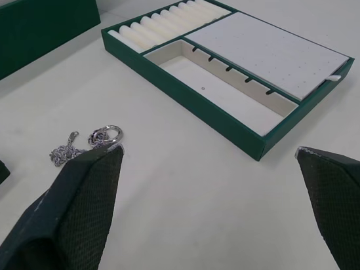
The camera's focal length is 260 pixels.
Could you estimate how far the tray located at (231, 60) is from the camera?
approximately 243 millimetres
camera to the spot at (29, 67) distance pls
approximately 269 millimetres
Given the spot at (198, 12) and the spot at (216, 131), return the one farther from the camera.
the spot at (198, 12)
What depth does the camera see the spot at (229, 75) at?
approximately 244 millimetres
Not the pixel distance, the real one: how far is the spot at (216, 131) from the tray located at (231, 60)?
approximately 77 millimetres
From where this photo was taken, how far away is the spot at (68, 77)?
approximately 259 millimetres
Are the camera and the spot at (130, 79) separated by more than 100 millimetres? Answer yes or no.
yes
